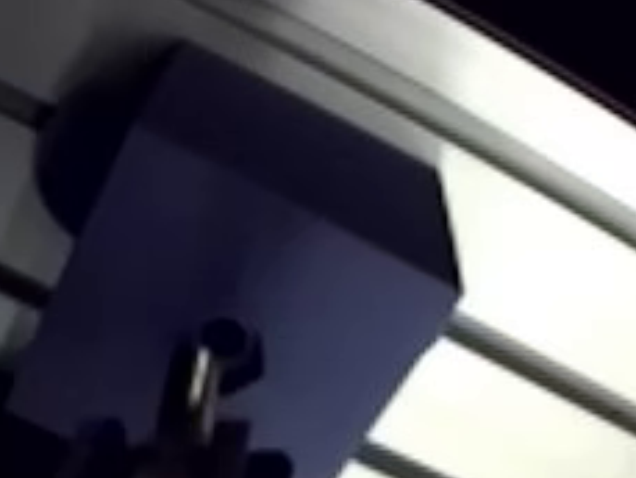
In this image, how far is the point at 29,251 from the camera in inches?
11.46

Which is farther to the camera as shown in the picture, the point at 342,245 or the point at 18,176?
the point at 18,176

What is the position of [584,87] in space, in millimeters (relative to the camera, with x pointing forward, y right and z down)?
(270, 69, -40)

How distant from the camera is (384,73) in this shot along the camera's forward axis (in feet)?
0.905

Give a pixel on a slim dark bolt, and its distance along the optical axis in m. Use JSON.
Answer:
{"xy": [195, 396], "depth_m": 0.193}

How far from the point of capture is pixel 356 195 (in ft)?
0.751

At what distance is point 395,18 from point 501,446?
5.20 inches

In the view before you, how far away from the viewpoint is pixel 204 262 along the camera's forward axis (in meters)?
0.213

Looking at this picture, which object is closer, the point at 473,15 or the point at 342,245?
the point at 342,245

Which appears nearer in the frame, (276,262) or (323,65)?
(276,262)

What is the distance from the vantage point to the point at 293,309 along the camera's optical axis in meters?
0.217

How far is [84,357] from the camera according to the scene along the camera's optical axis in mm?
223

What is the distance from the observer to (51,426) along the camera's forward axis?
0.230 meters

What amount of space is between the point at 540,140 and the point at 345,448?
3.86 inches

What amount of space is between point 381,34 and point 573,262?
0.082 meters

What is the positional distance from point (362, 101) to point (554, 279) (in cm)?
7.2

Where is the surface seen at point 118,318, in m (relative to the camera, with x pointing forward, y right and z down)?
(0.219, -0.042, 0.016)

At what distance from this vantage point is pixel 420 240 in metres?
0.226
